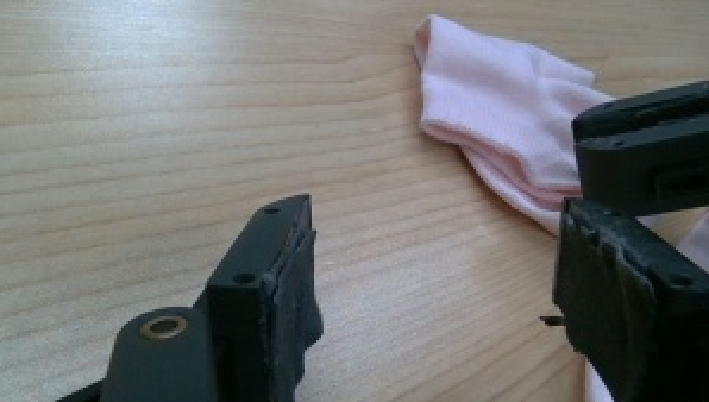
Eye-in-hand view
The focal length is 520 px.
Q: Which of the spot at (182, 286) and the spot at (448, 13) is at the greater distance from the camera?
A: The spot at (448, 13) is further away.
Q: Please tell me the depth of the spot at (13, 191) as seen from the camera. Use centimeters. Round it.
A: I'd estimate 11 centimetres.
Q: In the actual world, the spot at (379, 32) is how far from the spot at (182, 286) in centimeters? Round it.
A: It's about 13 centimetres.
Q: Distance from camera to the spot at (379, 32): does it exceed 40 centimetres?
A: No
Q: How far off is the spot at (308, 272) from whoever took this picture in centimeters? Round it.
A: The camera is 9 centimetres from the spot at (308, 272).
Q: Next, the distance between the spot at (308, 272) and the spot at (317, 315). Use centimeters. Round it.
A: They're about 2 centimetres apart.
